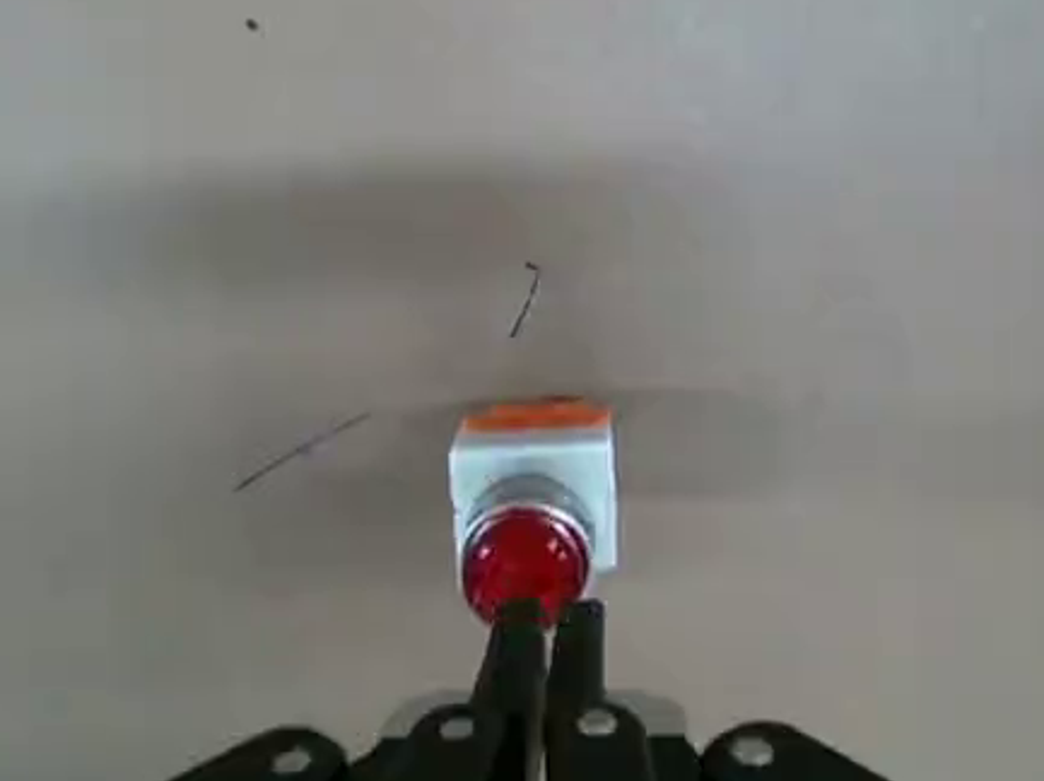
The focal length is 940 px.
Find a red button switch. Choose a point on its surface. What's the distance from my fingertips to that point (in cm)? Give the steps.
Where the fingertips would meet: at (559, 639), depth ≈ 15.6 cm
Red button switch: at (524, 555), depth ≈ 17.9 cm
Ahead = object depth − fingertip depth = 17.9 − 15.6 = 2.3 cm
Right of the fingertips ≈ -0.8 cm
Down from the fingertips ≈ -0.8 cm
Straight-line distance = √(ahead² + right² + down²) = √(2.3² + (-0.8)² + (-0.8)²) = 2.6 cm
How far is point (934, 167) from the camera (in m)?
0.242
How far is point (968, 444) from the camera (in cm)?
25.6
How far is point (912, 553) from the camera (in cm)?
26.2
